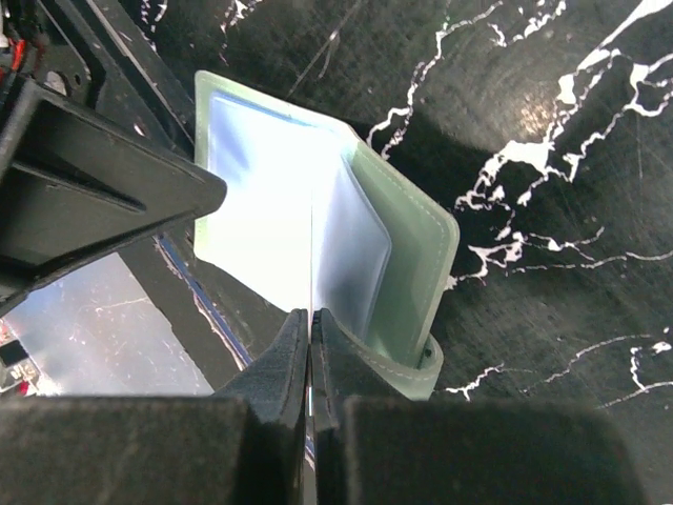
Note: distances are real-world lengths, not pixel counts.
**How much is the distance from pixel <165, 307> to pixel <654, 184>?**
About 0.282 m.

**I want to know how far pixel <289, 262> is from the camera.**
About 0.218 m.

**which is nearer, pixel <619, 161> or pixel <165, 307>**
Pixel <619, 161>.

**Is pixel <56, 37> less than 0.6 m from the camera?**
Yep.

